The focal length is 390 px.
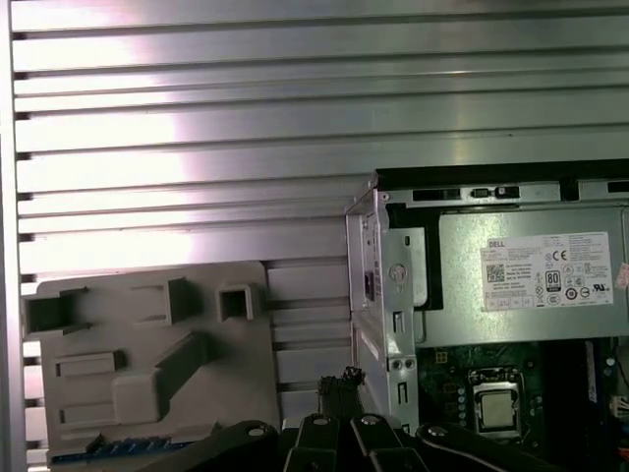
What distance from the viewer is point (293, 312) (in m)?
0.377

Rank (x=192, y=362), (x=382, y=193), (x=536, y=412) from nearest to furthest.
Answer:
(x=382, y=193)
(x=192, y=362)
(x=536, y=412)

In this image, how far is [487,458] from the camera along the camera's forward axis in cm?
9.2

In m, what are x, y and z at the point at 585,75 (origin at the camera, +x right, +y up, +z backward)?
(0.275, 0.168, -0.390)

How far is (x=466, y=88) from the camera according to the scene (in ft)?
1.269

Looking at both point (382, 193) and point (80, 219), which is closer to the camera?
point (382, 193)

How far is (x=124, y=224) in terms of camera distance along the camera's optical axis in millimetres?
377

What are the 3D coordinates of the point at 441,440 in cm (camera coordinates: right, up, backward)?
(3.4, -5.3, -10.2)

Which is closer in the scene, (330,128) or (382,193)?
(382,193)

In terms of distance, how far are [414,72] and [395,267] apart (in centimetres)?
26.0

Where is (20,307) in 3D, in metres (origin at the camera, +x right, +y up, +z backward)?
(-0.284, -0.064, -0.373)

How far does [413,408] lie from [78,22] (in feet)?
1.496

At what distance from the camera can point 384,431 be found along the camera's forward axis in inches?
4.18

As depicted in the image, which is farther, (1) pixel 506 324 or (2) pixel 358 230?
(2) pixel 358 230

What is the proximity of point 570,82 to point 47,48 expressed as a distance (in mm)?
525

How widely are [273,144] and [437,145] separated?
0.162 m

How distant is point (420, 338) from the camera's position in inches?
8.70

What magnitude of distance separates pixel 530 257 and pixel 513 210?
2.9 centimetres

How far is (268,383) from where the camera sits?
1.211ft

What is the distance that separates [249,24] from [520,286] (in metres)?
0.344

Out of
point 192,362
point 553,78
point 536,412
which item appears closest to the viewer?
point 192,362

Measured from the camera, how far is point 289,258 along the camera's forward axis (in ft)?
1.242

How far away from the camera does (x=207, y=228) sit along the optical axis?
0.378 meters
